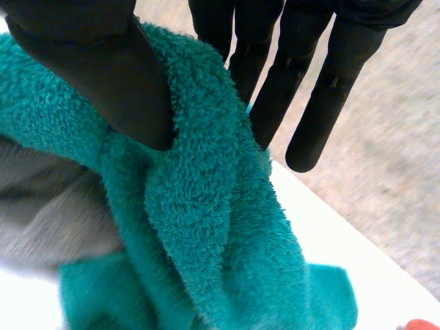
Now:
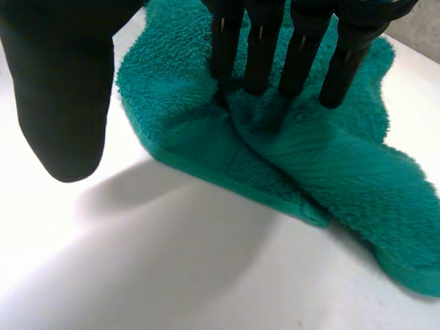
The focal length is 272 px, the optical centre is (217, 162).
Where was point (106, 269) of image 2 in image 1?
out of view
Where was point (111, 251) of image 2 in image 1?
out of view
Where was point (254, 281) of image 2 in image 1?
out of view
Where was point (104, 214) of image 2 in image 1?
out of view
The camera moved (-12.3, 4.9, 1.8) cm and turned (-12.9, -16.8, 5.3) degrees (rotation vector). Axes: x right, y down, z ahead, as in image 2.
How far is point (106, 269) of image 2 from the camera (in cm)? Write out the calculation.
Same point in image 1: out of view, so can't triangulate
Estimated depth ≈ 12.3 cm
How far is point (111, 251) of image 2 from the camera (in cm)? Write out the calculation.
Same point in image 1: out of view, so can't triangulate
Estimated depth ≈ 12.7 cm
